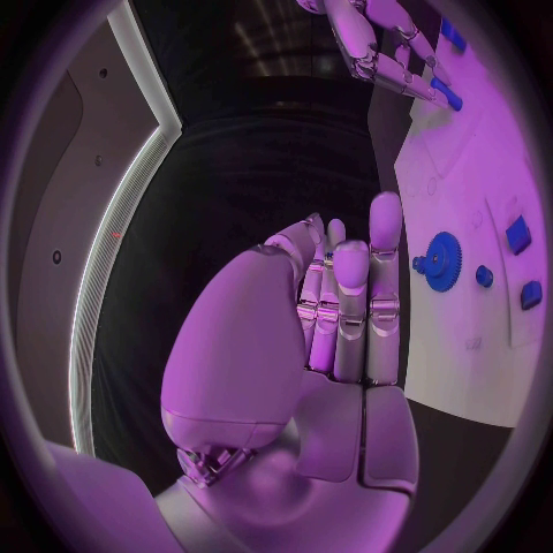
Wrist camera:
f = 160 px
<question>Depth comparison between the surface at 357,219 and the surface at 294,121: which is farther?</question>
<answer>The surface at 294,121</answer>
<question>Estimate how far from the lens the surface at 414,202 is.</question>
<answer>0.209m</answer>
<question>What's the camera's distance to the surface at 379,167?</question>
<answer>0.347m</answer>
